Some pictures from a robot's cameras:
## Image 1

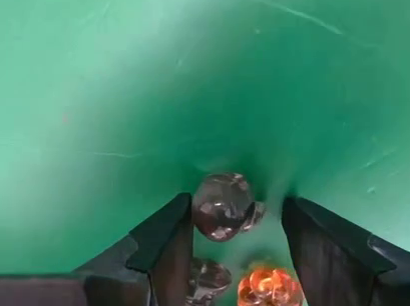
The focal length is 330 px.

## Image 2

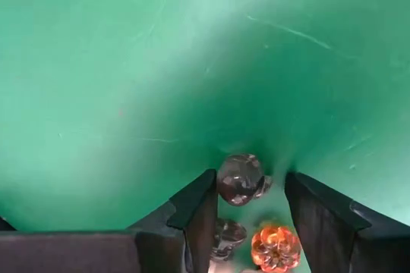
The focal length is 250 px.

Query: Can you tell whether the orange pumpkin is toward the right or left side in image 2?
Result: Right
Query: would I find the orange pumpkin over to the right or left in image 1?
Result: Right
